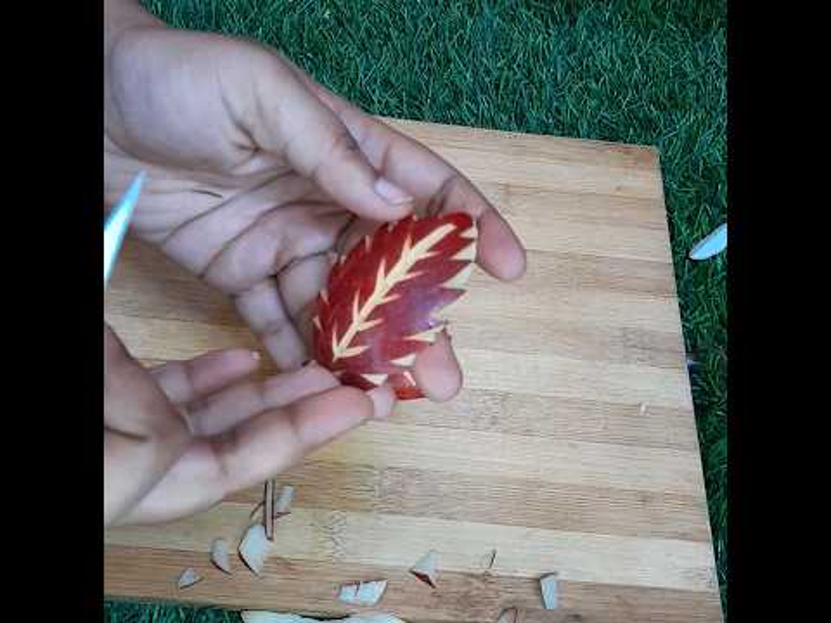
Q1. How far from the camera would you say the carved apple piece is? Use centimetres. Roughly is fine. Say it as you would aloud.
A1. forty-eight centimetres

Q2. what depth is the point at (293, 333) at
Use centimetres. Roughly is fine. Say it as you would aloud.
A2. fifty-seven centimetres

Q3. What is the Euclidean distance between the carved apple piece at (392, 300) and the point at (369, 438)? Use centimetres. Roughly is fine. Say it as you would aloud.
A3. ten centimetres

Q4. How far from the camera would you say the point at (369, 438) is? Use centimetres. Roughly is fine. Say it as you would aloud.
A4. fifty-six centimetres

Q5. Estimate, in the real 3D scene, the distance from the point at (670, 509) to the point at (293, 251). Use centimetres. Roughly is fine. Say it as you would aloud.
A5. eighteen centimetres

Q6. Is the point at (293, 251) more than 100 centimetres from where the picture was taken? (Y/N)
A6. N

